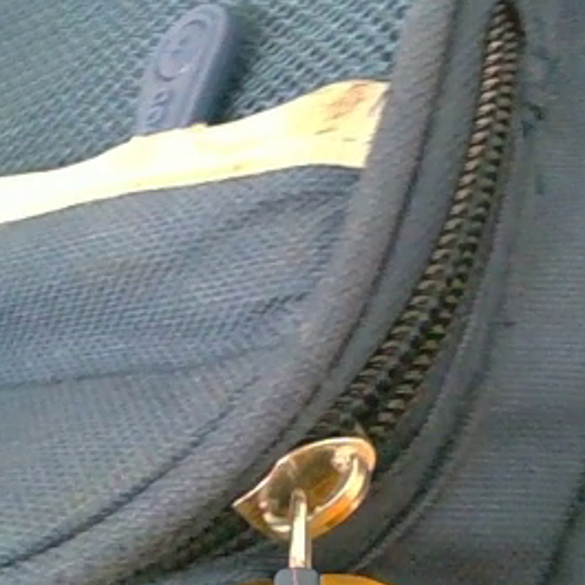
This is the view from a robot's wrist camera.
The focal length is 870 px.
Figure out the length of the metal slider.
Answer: close to 13 mm
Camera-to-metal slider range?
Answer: Close to 83 mm.
